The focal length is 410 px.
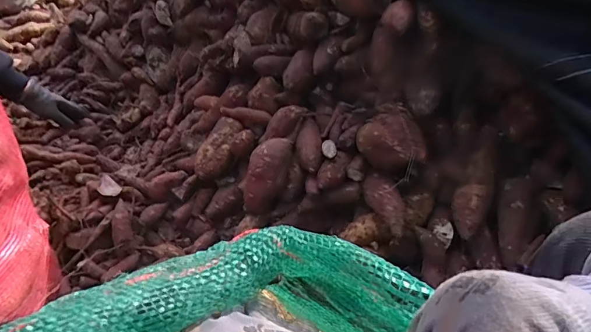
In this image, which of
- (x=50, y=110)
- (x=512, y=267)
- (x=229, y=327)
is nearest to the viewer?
(x=229, y=327)

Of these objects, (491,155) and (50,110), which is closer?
(491,155)

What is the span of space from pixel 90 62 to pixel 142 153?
46.3 centimetres

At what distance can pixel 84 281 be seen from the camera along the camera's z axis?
730 mm

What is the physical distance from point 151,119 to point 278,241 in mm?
849

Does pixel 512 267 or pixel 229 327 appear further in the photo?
pixel 512 267

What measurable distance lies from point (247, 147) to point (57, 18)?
1671mm

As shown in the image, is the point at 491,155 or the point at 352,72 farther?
the point at 352,72

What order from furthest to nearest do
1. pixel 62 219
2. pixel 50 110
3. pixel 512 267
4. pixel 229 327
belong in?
pixel 50 110, pixel 62 219, pixel 512 267, pixel 229 327

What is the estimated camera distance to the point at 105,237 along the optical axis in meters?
0.762

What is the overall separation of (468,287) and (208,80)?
88.7cm

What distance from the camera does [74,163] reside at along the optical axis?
87.8 centimetres

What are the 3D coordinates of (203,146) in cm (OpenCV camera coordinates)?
(-17.5, -3.7, 79.0)

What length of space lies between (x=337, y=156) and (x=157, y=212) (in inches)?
14.60

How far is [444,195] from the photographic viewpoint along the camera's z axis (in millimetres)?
684

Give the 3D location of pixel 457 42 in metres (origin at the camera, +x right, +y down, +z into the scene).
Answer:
(0.229, -0.174, 0.585)

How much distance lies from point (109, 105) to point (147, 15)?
0.922 ft

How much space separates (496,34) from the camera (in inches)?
20.64

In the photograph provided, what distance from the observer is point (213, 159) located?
78.4 centimetres

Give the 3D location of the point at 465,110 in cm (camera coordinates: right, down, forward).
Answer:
(28.7, -9.3, 69.6)

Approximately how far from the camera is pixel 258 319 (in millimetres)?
277

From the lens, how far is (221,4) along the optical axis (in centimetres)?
105.3

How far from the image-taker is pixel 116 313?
245 mm
